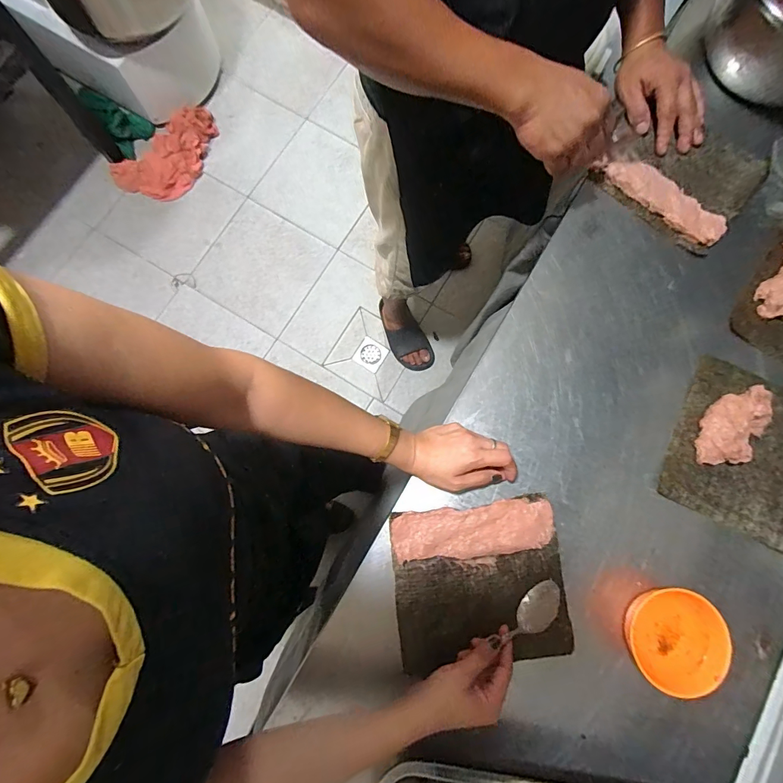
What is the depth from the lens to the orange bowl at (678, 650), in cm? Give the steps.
Opposite edges: (679, 587), (679, 699)
Real size parallel to the image plane ≈ 12.6 cm
Size in the image = 699 − 587 = 112 px
Focal length ≈ 390 px
Depth = focal length × real size / size in the image = 390 × 12.6 / 112 = 43.9 cm
